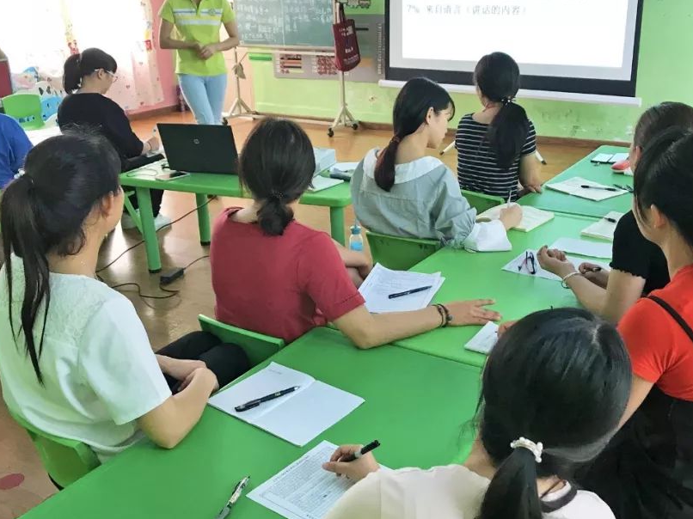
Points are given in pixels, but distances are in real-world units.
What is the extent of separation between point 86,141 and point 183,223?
336 cm

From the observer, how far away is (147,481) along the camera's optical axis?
48.6 inches

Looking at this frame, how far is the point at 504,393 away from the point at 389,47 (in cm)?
543

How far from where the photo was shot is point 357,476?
1.17m

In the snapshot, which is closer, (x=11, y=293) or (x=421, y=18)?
(x=11, y=293)

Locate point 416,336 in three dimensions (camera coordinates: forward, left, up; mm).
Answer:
(1672, -172, -188)

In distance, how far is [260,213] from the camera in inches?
66.1

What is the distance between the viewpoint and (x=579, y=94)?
5114 millimetres

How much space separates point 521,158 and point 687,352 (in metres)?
1.84

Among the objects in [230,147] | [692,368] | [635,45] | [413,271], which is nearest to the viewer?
[692,368]

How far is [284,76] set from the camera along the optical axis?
298 inches

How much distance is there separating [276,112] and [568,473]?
292 inches

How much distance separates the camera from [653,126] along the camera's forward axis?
1.85m

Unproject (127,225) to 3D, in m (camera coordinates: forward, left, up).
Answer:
(4.65, 1.45, 0.23)

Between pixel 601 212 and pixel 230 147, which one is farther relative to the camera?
pixel 230 147

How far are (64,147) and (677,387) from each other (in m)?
1.22

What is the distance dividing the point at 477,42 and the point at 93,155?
476 centimetres

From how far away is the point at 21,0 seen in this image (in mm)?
6686

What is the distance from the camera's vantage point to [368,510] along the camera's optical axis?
2.76 ft

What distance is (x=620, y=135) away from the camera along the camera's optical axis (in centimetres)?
575

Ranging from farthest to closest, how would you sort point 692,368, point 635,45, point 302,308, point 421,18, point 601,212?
point 421,18, point 635,45, point 601,212, point 302,308, point 692,368

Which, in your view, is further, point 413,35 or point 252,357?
point 413,35

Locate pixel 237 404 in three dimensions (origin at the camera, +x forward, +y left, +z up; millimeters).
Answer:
(1431, 222, -297)
